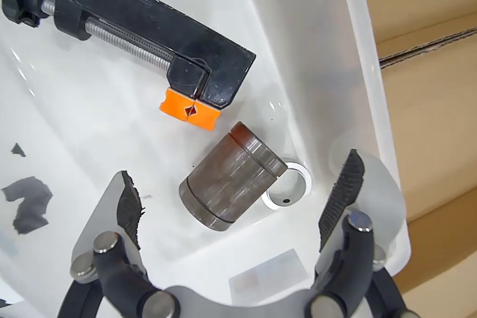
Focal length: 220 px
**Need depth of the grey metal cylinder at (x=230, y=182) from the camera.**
about 15cm

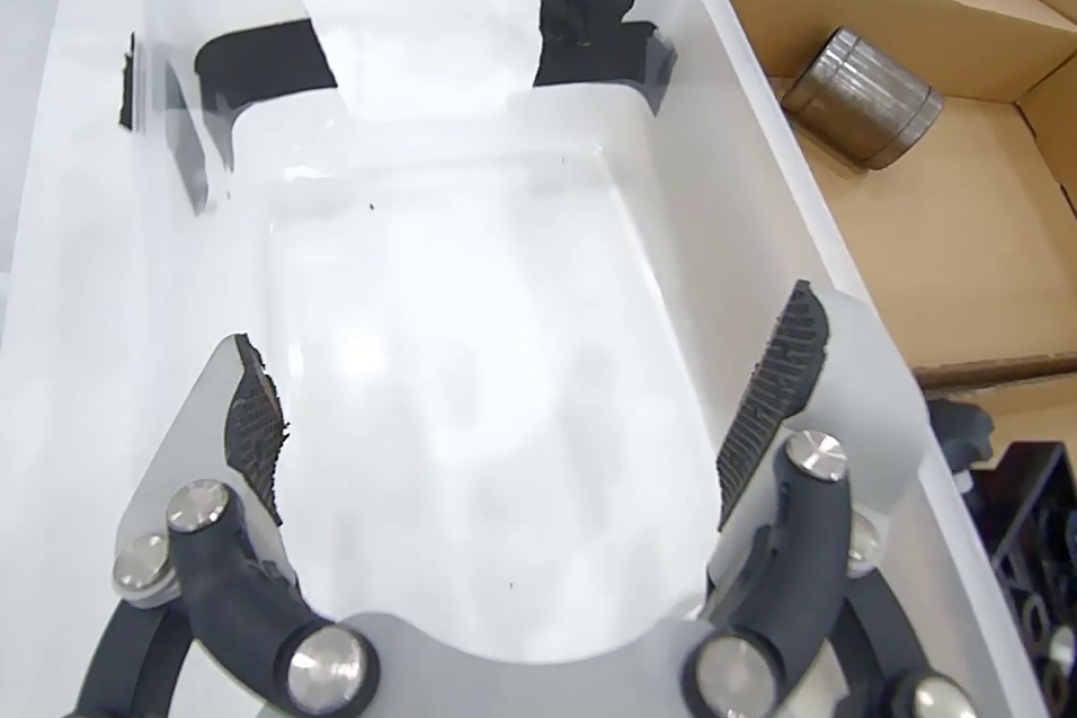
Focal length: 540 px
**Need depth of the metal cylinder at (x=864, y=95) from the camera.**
about 28cm

